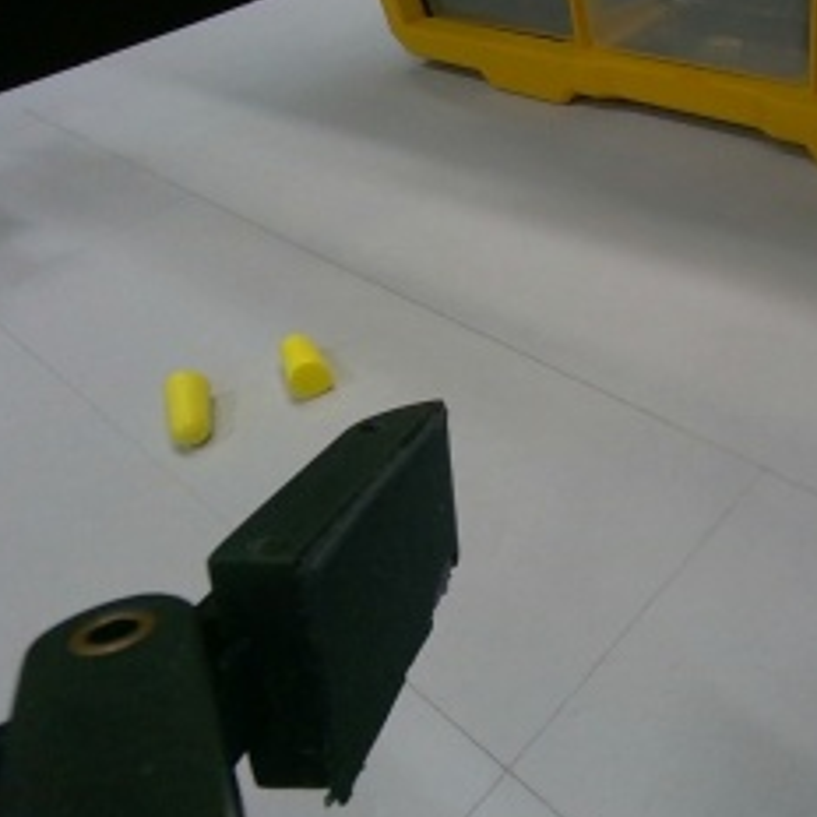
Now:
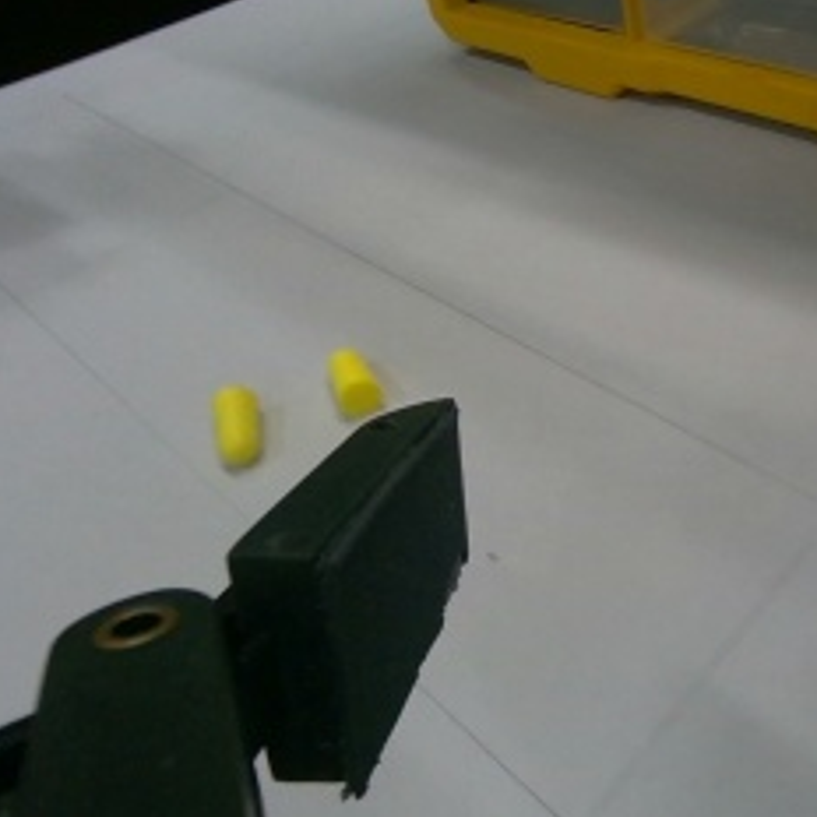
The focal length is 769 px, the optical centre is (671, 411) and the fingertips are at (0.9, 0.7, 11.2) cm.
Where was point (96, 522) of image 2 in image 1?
[50, 507]
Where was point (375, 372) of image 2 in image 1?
[326, 357]
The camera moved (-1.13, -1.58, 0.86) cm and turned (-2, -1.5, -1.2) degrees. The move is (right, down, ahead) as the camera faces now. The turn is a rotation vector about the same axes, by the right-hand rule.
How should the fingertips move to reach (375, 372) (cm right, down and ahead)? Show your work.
Match in image 1: (326, 357)
Lens distortion: small
Without the rotation = (326, 357) rotated by (2, 1.5, 1.2) degrees = (350, 324)
Shift in y = 324 - 372 = -48 px
Pixels from centre = 324 - 411 = -87 px
Depth = (focal length × move down - pixels from centre × move ahead) / shift = (769 × (-1.58) - (-87) × 0.86) / (-48) = (-1215.02 - (-74.82)) / (-48) = -1140.2 / (-48) = 23.8 cm
Right of the camera = (x - centre x) × depth / focal length = (375 - 671) × 23.8 / 769 = -9.2 cm
Down from the camera = (y - centre y) × depth / focal length = (372 - 411) × 23.8 / 769 = -1.2 cm
From the fingertips = (right, down, depth) - fingertips = (-9.2, -1.2, 23.8) - (0.9, 0.7, 11.2) = (-10.1, -1.9, 12.6) cm
Would closing now pinch that exact spot? no
